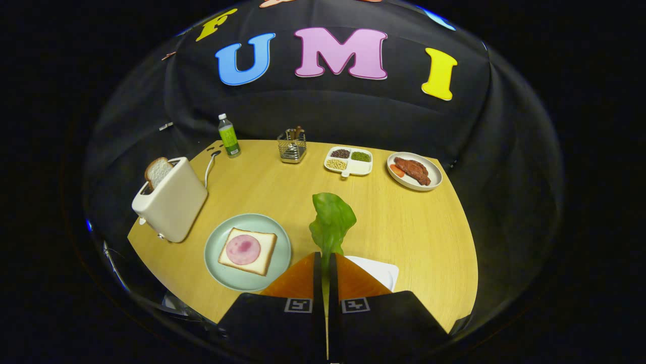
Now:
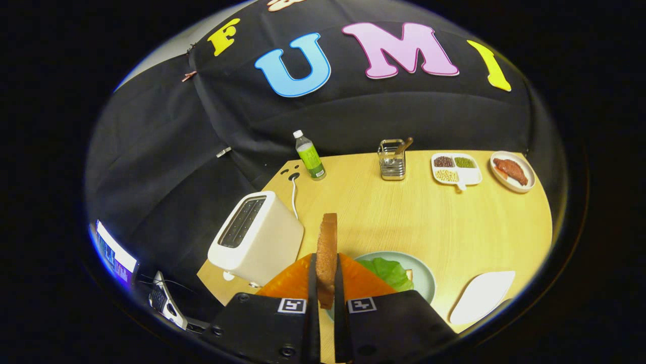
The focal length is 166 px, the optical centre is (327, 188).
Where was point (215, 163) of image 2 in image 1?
[156, 135]
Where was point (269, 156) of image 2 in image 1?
[202, 135]
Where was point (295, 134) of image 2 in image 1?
[220, 116]
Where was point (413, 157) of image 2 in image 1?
[315, 147]
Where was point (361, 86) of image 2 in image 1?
[289, 82]
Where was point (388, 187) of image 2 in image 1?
[283, 168]
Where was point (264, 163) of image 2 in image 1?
[197, 140]
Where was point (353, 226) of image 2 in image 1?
[243, 195]
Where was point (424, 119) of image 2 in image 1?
[337, 116]
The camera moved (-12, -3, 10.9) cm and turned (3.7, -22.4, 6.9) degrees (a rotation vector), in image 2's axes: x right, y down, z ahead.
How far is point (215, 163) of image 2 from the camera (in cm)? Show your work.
Match in image 1: (156, 135)
Lens distortion: too large to triangulate
Depth ~ 86.6 cm
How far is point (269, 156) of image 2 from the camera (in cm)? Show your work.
Match in image 1: (202, 135)
Lens distortion: too large to triangulate
Depth ~ 98.0 cm
